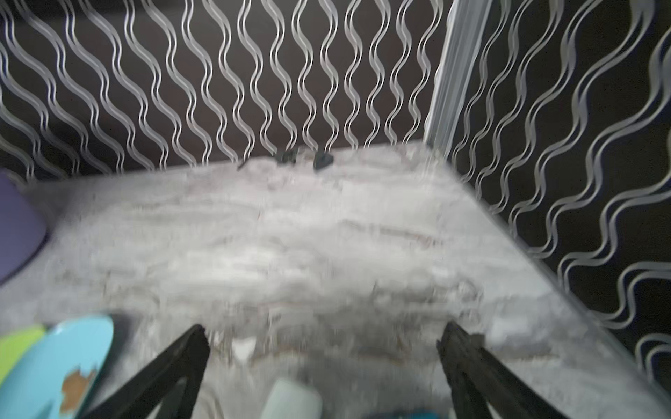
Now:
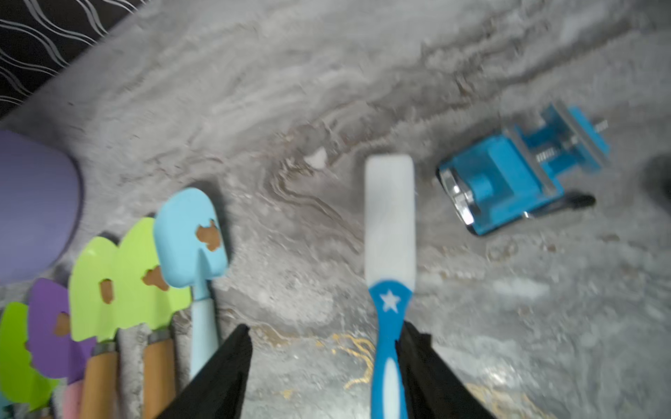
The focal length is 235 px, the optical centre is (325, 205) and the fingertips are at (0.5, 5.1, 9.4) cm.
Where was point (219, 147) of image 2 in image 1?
[168, 288]
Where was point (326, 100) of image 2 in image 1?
[282, 292]
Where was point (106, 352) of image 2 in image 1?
out of view
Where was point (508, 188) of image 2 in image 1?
out of view
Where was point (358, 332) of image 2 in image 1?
out of view
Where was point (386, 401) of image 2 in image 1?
out of view
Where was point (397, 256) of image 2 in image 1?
out of view
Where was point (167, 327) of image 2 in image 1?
out of view
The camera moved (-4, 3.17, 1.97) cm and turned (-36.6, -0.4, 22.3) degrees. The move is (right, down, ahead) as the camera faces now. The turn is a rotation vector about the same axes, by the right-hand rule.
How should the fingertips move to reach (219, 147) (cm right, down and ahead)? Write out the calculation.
In image 1: (168, 288)
Lens distortion: small, but non-square pixels can throw off triangulation
Depth by eye ≈ 25.0 cm
Right of the camera ≈ -11.2 cm
Down from the camera ≈ -5.8 cm
From the fingertips = (right, down, depth) − fingertips = (-11.2, -5.8, 25.0) − (0.5, 5.1, 9.4) = (-11.7, -10.9, 15.6) cm
Between the fingers? no
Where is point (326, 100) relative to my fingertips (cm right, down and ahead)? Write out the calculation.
In image 1: (282, 292)
Lens distortion: small, but non-square pixels can throw off triangulation
Depth by eye ≈ 22.9 cm
Right of the camera ≈ 0.2 cm
Down from the camera ≈ -9.6 cm
From the fingertips = (right, down, depth) − fingertips = (0.2, -9.6, 22.9) − (0.5, 5.1, 9.4) = (-0.3, -14.7, 13.5) cm
Between the fingers? no
